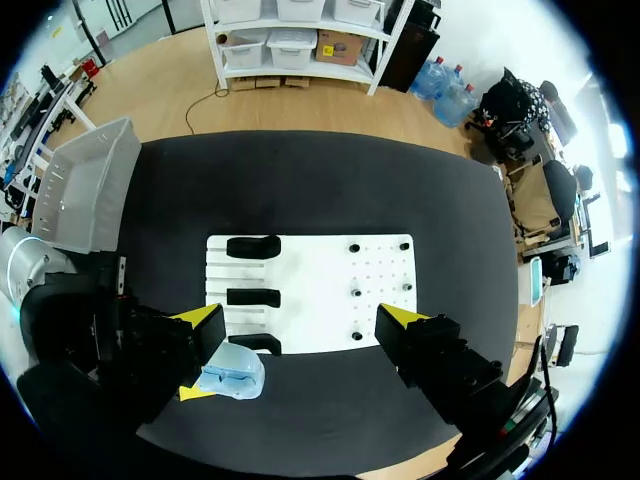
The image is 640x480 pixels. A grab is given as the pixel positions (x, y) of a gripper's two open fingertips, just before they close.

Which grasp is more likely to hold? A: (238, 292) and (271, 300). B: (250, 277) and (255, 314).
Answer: B

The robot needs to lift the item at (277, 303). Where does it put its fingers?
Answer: [[254, 280], [255, 312]]

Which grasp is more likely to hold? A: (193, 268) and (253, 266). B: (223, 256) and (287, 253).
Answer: B

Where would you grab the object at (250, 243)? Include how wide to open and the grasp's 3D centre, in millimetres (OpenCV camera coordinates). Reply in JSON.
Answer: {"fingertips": [[254, 268], [255, 231]], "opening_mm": 47, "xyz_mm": [-66, 20, 261]}

